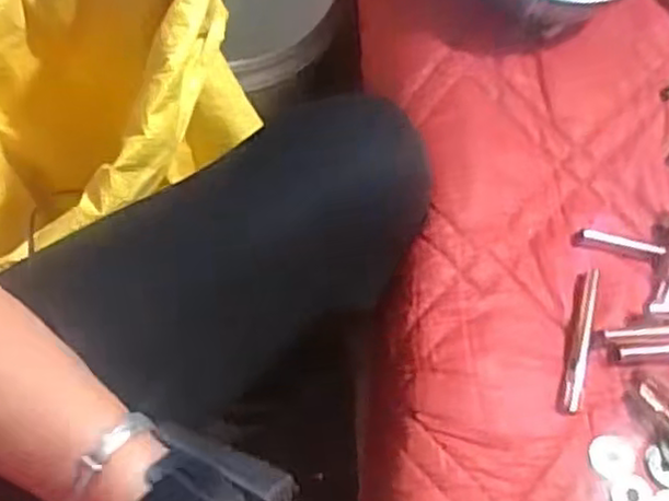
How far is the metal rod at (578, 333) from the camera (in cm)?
42.7
